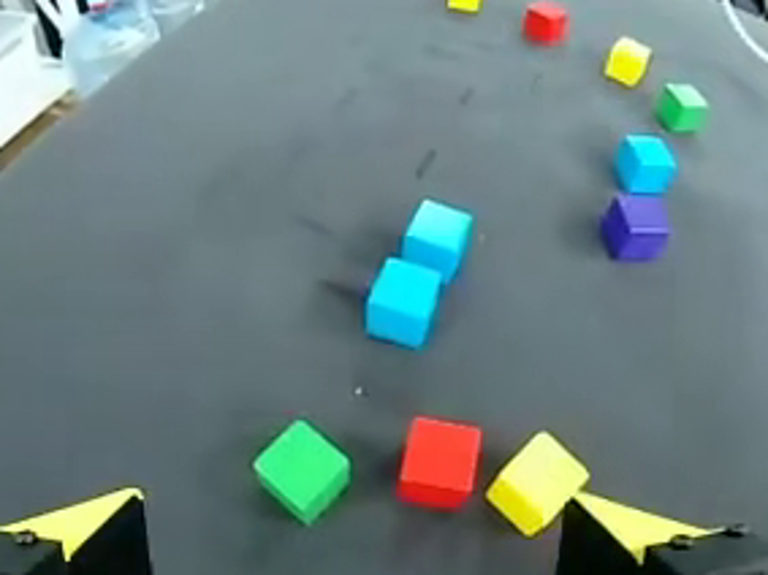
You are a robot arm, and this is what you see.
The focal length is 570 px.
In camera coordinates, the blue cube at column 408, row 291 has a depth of 11.2 inches.
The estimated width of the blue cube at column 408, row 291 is 1.3 inches.
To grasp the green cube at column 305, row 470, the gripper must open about 1.4 inches.
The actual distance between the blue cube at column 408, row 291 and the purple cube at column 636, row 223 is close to 5.9 inches.
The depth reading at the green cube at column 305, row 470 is 9.1 inches.
